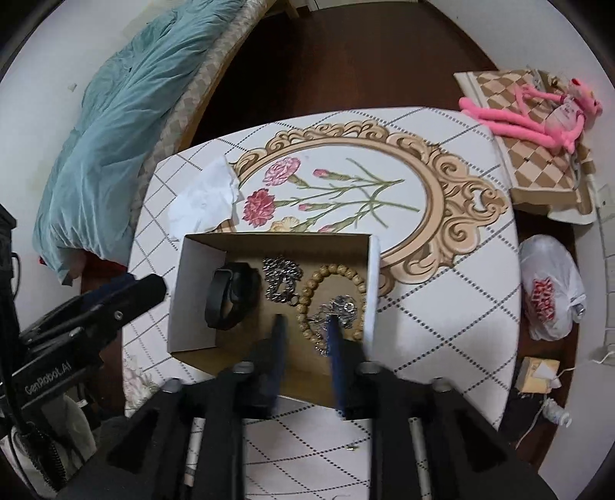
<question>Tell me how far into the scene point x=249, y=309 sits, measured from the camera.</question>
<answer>around 9.2 inches</answer>
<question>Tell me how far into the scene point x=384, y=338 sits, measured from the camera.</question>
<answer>around 7.7 inches</answer>
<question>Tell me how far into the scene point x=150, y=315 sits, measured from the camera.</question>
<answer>around 11.9 inches</answer>
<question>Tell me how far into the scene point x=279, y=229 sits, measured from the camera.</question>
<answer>around 9.9 inches</answer>
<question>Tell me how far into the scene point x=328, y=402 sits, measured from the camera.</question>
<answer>around 5.5 inches</answer>
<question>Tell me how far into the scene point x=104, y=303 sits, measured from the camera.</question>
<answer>around 3.5 inches</answer>
